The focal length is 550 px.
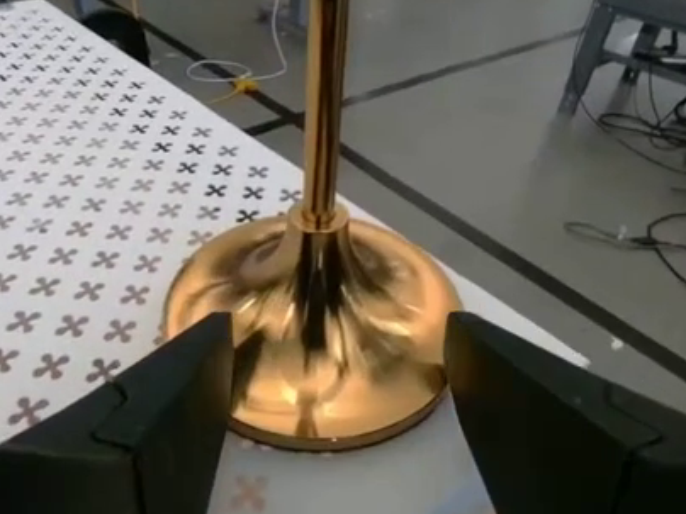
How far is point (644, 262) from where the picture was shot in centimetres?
180.3

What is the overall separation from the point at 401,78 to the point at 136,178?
2.641m

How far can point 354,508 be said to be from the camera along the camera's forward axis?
94mm

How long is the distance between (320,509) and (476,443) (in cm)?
2.8

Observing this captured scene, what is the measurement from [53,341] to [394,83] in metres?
2.636

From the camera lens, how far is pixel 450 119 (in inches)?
93.68

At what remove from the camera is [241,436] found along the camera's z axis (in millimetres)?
101

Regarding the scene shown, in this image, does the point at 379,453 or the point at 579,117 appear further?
the point at 579,117

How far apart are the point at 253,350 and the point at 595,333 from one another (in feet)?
5.306

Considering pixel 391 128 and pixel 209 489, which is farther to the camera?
pixel 391 128

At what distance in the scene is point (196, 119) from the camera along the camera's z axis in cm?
19.2

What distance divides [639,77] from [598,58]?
54.5cm

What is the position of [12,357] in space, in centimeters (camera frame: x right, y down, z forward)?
(-7.0, 2.1, 10.9)

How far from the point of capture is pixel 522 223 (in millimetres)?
1887

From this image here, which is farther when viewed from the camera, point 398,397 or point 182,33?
point 182,33

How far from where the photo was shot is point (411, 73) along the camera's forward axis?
2.686m

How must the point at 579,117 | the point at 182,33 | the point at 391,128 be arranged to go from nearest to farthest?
the point at 391,128, the point at 579,117, the point at 182,33

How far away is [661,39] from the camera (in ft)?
7.794

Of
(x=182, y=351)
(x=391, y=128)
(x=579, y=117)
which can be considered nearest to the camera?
(x=182, y=351)

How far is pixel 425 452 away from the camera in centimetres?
10.3

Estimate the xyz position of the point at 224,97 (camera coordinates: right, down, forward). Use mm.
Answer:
(-516, -693, 2312)

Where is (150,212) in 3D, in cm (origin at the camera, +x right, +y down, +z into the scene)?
(-5.5, -1.2, 14.9)

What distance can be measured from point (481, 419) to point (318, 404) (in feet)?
0.096
